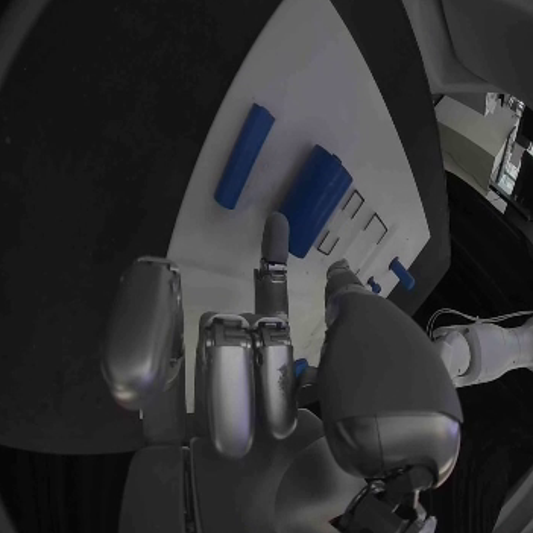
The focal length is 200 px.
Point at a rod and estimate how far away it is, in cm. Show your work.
Pixel: (243, 157)
Endpoints: (221, 206), (265, 107)
Size in pixels = sqrt((265 - 221)**2 + (206 - 107)**2) = 108 px
Actual size ~ 5.1 cm
Depth = focal length * actual size / size in pixels = 200 * 5.1 / 108 = 9.4 cm
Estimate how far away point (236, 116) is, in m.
0.10
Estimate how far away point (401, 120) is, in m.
0.16
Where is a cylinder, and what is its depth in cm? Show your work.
Pixel: (319, 196)
Endpoints: (288, 189), (329, 215)
Size in pixels = sqrt((329 - 288)**2 + (215 - 189)**2) = 49 px
Actual size ~ 3.1 cm
Depth = focal length * actual size / size in pixels = 200 * 3.1 / 49 = 12.7 cm
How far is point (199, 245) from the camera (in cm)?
13.5
